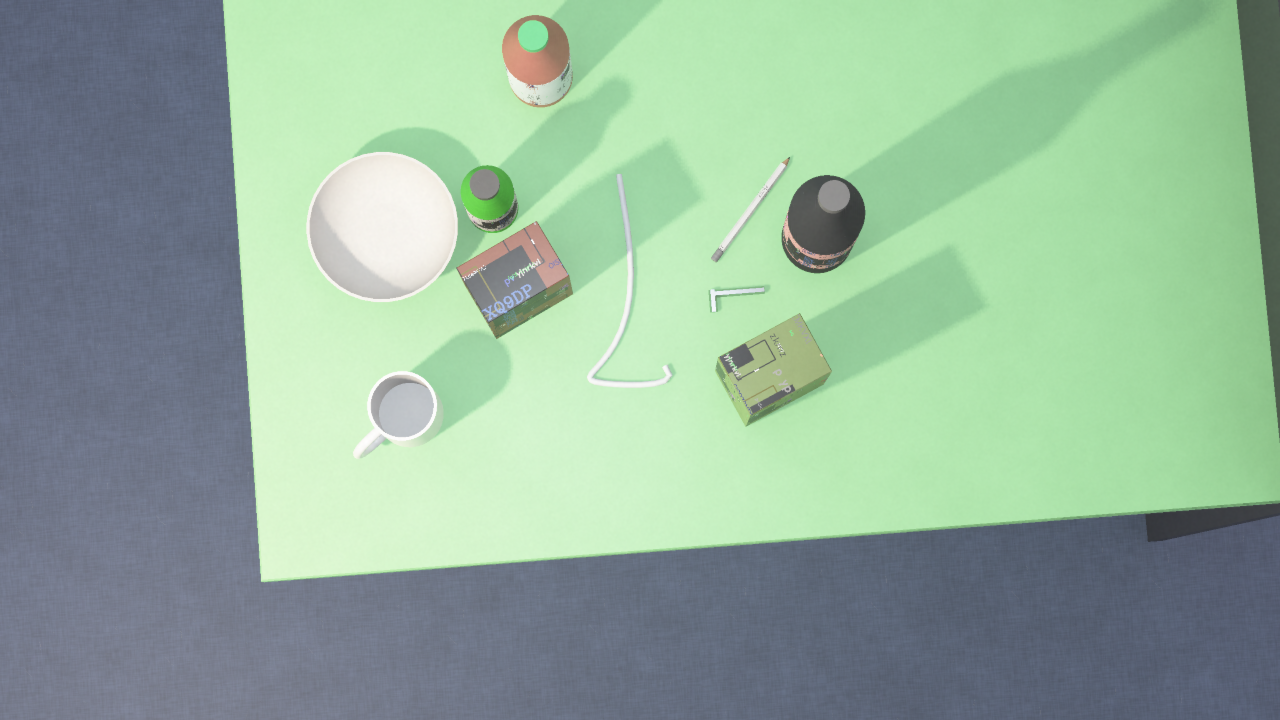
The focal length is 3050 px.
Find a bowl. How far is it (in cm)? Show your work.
Pixel: (382, 227)
Opposite edges: (307, 227), (457, 227)
Apparent size = 457 - 307 = 150 px
True size ~ 15.7 cm
Distance = focal length * true size / apparent size = 3050 * 15.7 / 150 = 319.2 cm
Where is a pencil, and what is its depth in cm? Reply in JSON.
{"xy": [750, 210], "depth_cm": 322.7}
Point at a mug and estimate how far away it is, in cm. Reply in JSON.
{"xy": [401, 412], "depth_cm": 321.1}
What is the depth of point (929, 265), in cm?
322.8
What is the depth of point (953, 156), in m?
3.239
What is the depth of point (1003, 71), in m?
3.248
